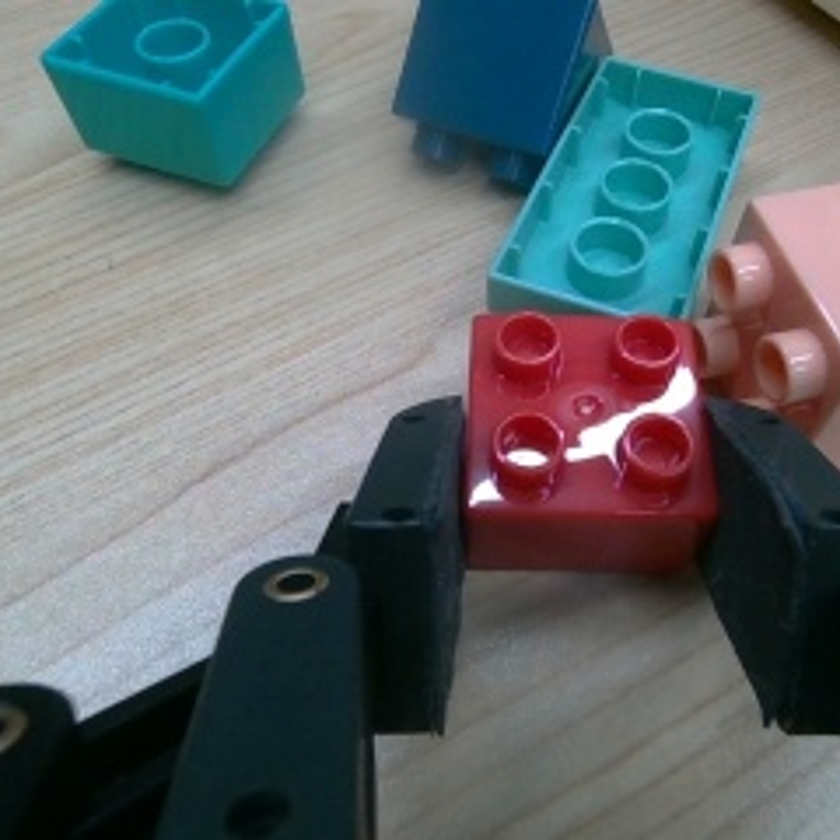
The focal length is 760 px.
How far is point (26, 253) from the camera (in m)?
0.137
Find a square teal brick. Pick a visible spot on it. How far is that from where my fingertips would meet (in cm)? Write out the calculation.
Where the fingertips would meet: at (572, 471), depth ≈ 11.4 cm
Square teal brick: at (173, 82), depth ≈ 13.5 cm
Ahead = object depth − fingertip depth = 13.5 − 11.4 = 2.1 cm
Right of the fingertips ≈ -6.9 cm
Down from the fingertips ≈ -6.8 cm
Distance = √(ahead² + right² + down²) = √(2.1² + (-6.9)² + (-6.8)²) = 9.9 cm
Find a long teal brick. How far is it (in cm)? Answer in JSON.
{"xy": [624, 211], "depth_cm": 13.1}
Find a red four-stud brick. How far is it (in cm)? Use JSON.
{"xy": [589, 449], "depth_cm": 8.9}
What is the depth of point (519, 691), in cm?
10.0
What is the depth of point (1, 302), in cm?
13.1
